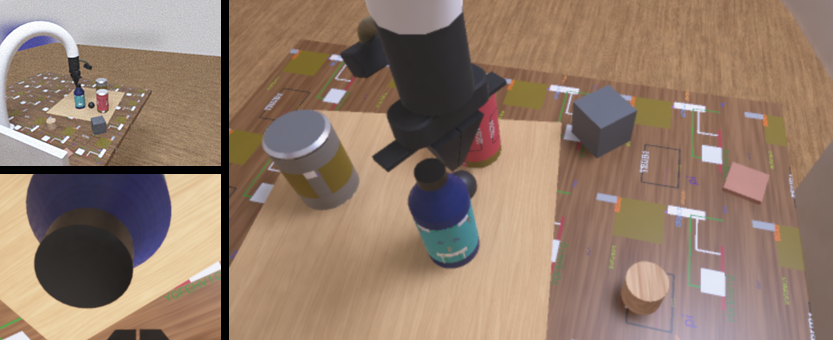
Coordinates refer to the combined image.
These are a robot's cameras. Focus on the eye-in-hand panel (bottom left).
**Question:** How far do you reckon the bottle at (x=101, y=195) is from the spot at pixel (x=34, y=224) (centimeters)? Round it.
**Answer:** about 4 cm

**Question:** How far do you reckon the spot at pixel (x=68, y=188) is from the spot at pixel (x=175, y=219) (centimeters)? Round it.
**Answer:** about 14 cm

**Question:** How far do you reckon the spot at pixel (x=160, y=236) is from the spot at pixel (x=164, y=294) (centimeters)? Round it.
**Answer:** about 15 cm

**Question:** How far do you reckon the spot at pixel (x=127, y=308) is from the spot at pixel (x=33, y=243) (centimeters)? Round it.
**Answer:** about 10 cm

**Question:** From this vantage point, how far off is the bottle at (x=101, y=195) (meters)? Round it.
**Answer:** about 0.11 m

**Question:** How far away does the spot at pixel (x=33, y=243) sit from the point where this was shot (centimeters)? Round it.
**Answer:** about 26 cm

